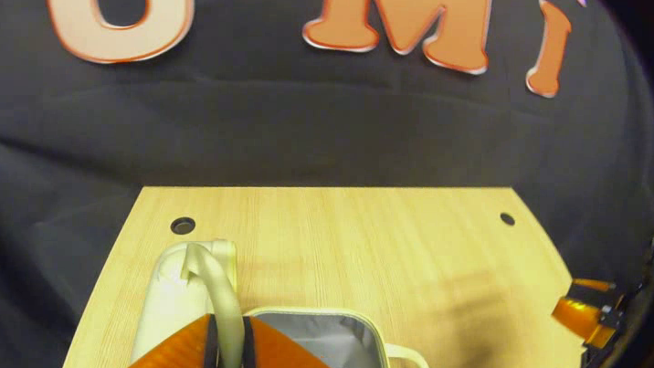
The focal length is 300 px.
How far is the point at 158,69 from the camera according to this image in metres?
0.418

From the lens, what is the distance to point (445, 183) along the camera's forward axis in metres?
0.759

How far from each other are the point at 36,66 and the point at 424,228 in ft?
3.065

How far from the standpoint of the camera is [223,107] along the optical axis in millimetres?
511

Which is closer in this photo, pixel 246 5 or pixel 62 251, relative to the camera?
pixel 246 5

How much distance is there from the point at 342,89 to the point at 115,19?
427 millimetres

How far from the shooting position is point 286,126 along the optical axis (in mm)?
568

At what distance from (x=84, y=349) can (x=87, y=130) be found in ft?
1.700

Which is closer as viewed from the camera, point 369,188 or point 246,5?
point 246,5

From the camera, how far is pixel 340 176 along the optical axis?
685mm

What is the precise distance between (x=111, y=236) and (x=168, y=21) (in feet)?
2.269

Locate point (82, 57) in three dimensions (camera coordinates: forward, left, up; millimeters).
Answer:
(346, 415, 280)

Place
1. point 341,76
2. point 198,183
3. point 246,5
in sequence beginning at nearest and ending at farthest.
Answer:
point 246,5 < point 341,76 < point 198,183

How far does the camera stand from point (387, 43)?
1.498ft

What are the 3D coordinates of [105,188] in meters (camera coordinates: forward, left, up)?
(0.598, 0.566, -0.009)

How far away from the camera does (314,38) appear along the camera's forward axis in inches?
17.00

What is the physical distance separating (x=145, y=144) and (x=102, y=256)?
1.534 ft

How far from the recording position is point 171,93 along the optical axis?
0.464m

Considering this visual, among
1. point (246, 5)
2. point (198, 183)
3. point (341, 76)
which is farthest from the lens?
point (198, 183)

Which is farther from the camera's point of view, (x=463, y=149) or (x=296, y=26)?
(x=463, y=149)

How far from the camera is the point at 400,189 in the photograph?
0.787 m

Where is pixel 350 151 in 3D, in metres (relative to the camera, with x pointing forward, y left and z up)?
(0.632, -0.053, 0.080)

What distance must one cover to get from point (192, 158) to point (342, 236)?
0.380 meters
